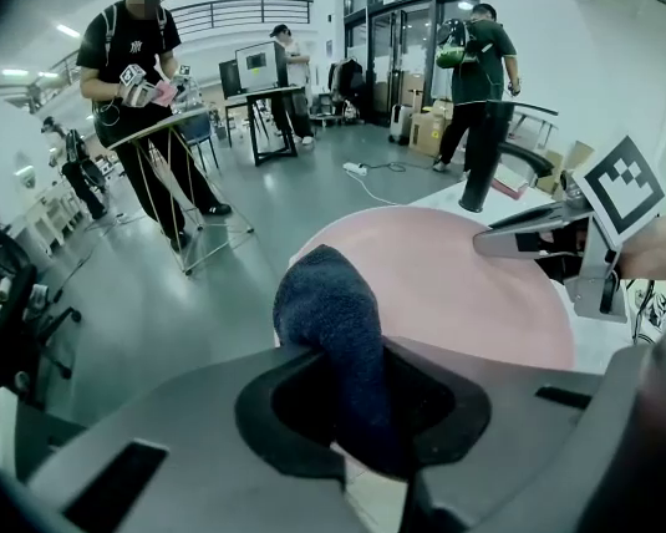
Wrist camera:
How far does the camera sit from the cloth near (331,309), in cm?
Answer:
roughly 9.9cm
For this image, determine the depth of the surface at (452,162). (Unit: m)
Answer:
roughly 1.741m
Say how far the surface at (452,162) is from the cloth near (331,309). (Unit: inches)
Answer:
roughly 97.6in
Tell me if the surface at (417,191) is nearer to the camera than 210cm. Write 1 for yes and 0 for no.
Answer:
1
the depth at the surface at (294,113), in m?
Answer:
roughly 2.185m
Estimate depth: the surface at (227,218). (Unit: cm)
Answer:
roughly 118.8cm
